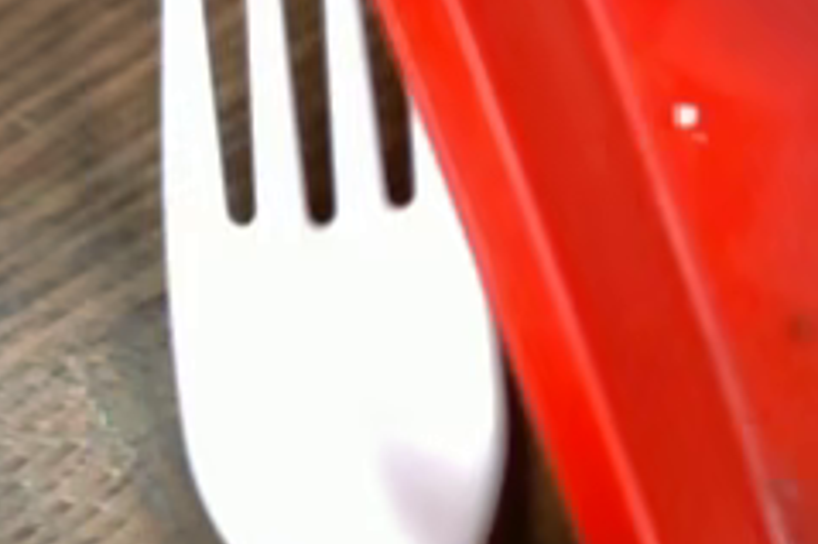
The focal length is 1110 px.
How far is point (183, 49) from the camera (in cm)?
8.4
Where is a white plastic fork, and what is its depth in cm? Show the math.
Location: (333, 384)
Edge pixels: (186, 454), (502, 419)
Span in the image = sqrt((502 - 186)**2 + (454 - 419)**2) = 318 px
Real span ~ 2.4 cm
Distance from the camera = focal length * real span / span in the image = 1110 * 2.4 / 318 = 8.4 cm
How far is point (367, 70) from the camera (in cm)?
8.3
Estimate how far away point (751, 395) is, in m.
0.091
